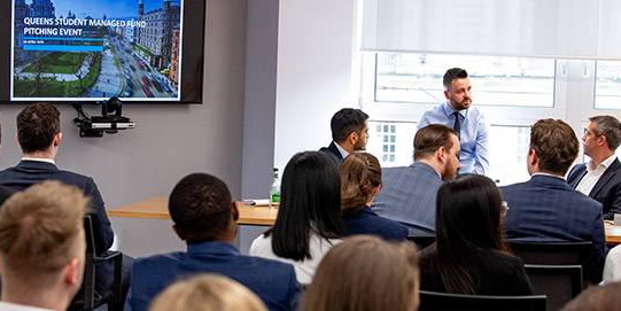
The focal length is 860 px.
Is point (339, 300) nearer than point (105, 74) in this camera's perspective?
Yes

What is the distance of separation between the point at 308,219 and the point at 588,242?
1.19 metres

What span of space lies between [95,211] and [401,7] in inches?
137

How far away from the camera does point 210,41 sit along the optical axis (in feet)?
22.0

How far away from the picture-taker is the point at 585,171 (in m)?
5.70

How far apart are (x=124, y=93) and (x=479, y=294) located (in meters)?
4.23

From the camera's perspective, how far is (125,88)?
6449mm

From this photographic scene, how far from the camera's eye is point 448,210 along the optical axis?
2.84 m

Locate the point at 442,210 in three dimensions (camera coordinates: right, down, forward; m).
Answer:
(0.43, 0.18, 2.86)

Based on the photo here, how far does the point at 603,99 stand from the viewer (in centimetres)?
702

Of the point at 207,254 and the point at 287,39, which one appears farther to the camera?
the point at 287,39

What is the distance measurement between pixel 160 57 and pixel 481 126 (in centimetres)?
246

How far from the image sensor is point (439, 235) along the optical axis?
2.86 meters

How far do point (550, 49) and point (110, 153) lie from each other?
137 inches

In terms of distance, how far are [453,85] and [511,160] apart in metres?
1.09

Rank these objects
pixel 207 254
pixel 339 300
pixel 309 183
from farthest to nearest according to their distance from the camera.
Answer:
pixel 309 183 → pixel 207 254 → pixel 339 300

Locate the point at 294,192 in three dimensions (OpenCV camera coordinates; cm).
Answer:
(-6, 13, 313)

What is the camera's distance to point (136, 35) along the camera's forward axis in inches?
253

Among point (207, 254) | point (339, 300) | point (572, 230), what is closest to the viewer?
point (339, 300)

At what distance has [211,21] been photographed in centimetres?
668

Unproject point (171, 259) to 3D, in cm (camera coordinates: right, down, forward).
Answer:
(-41, 31, 251)

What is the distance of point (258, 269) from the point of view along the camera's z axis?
8.11ft

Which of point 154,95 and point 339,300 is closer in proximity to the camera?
point 339,300
